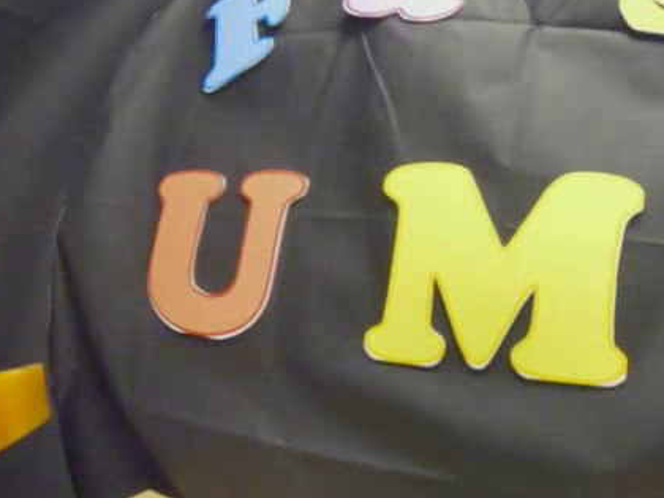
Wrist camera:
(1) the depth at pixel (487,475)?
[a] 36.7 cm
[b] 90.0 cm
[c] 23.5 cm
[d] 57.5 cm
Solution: d
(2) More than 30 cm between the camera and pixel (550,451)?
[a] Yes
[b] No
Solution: a
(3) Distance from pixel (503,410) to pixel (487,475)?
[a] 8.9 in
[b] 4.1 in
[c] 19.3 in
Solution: b
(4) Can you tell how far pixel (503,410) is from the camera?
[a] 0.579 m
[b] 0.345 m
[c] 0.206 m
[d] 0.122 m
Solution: a
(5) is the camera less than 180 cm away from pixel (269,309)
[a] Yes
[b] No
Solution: a
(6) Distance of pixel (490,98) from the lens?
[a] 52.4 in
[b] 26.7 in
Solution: b
